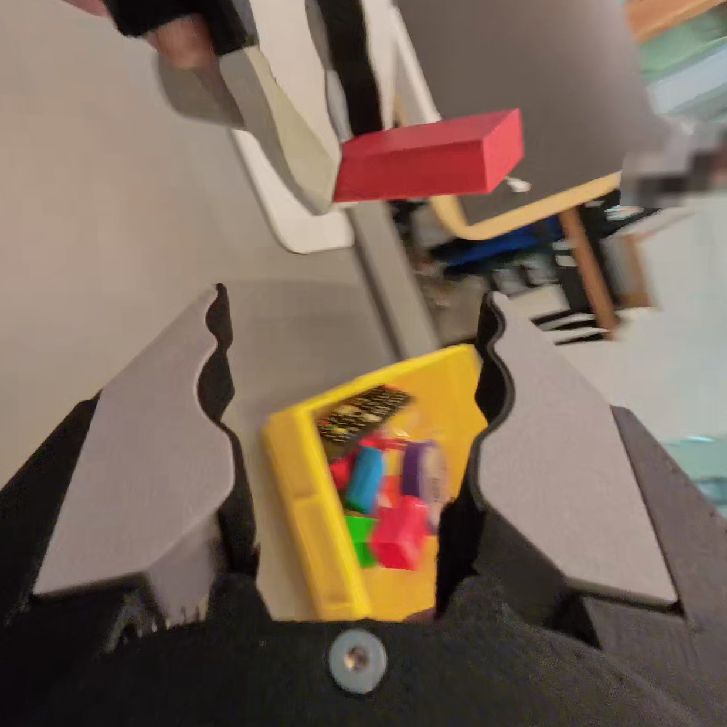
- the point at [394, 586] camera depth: 0.45 metres
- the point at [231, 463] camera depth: 0.08 metres
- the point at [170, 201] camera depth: 0.35 metres
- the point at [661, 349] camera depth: 4.27 metres
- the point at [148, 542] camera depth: 0.07 metres
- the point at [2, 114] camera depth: 0.26 metres
